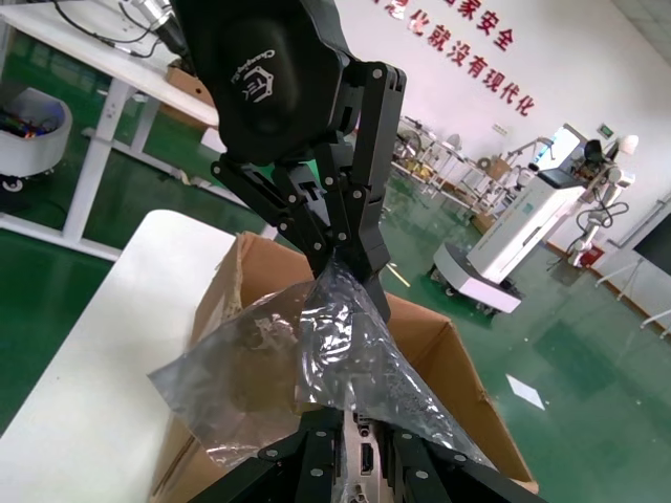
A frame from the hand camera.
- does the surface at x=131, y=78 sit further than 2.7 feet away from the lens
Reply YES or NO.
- YES
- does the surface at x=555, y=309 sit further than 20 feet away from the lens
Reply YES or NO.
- NO
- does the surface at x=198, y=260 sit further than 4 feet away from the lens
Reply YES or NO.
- NO
